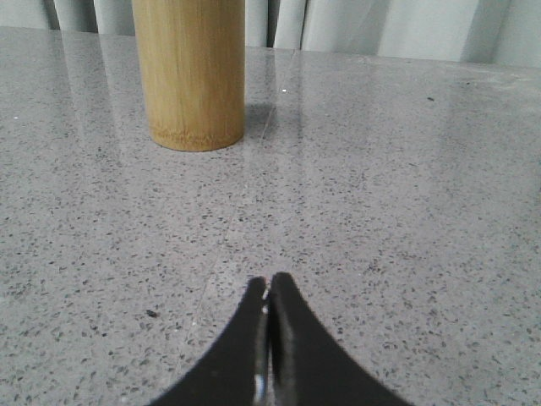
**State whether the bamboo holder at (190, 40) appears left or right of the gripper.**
left

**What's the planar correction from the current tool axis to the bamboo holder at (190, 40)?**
56 millimetres to the left, then 68 millimetres up

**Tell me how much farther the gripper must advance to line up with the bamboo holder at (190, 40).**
196 millimetres

